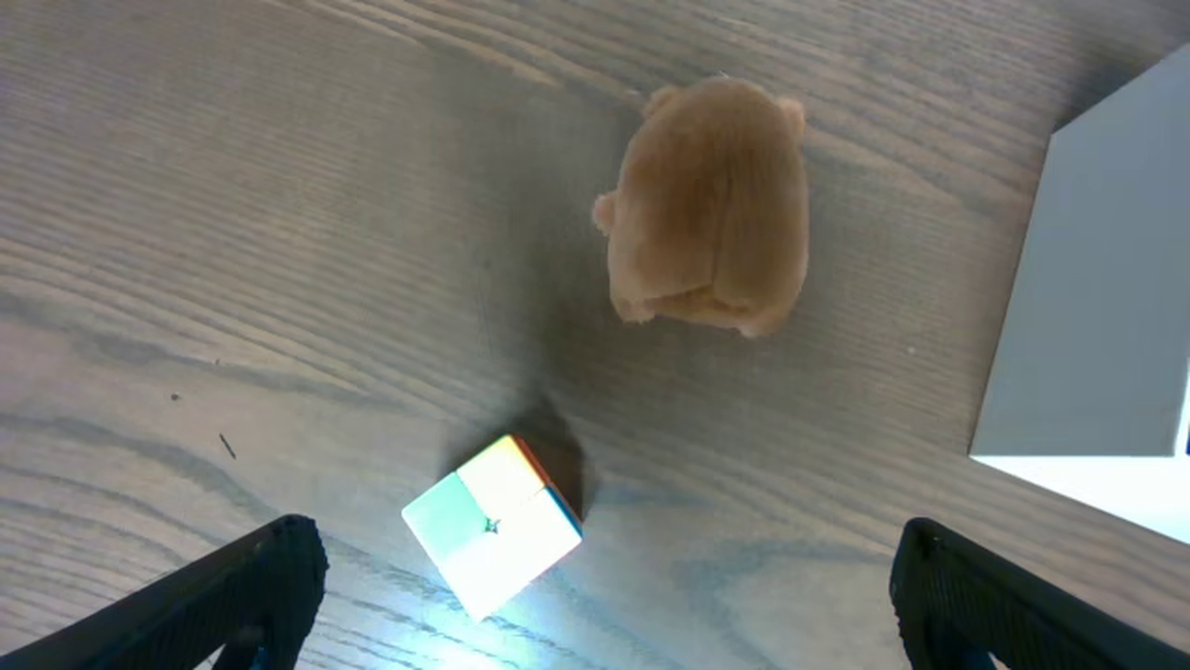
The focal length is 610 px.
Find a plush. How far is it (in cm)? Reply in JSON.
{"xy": [700, 216], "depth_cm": 22.7}
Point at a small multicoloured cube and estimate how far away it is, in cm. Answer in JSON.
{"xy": [493, 522], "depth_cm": 22.4}
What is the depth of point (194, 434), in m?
0.277
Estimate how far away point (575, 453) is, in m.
0.281
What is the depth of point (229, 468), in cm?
27.5
